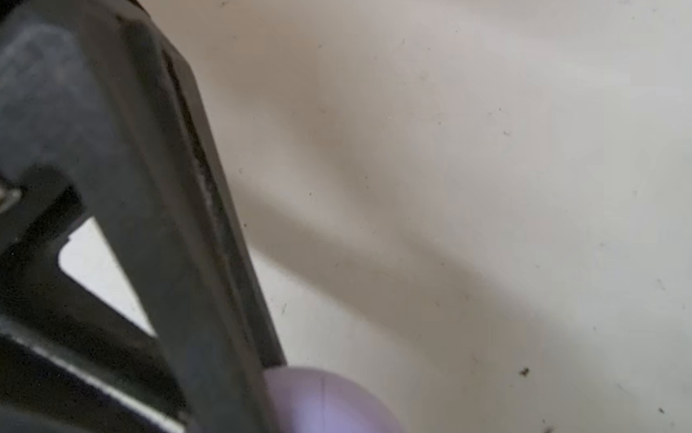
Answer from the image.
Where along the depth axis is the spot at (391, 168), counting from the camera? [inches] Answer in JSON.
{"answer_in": 8.5}

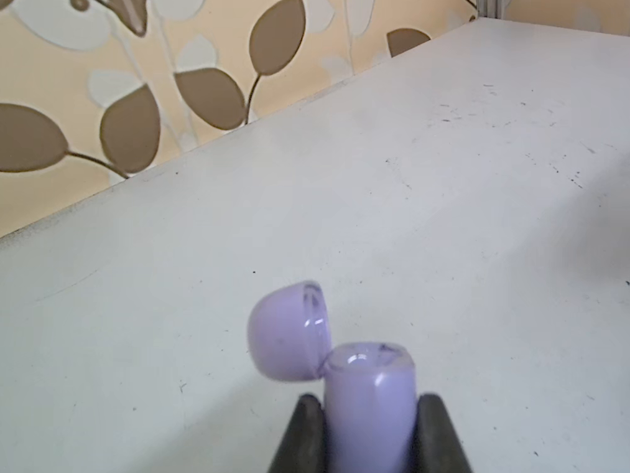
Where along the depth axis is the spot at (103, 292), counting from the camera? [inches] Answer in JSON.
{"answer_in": 15.0}

